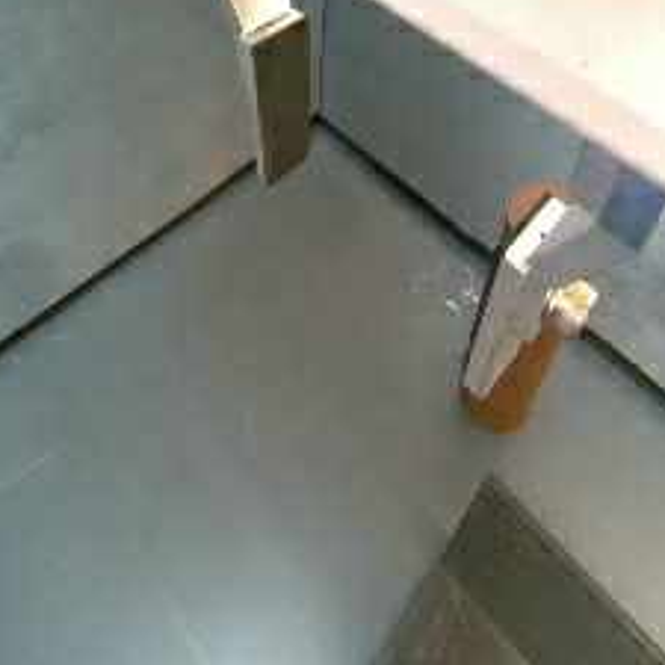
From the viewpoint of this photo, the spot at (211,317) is 0.300 meters away.
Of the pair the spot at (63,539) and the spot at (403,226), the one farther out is the spot at (403,226).
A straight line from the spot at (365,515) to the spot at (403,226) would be 0.169 meters long.
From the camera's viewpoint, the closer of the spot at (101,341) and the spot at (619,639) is the spot at (619,639).
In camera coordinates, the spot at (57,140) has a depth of 0.296 meters.
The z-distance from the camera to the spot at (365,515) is 0.237 meters.
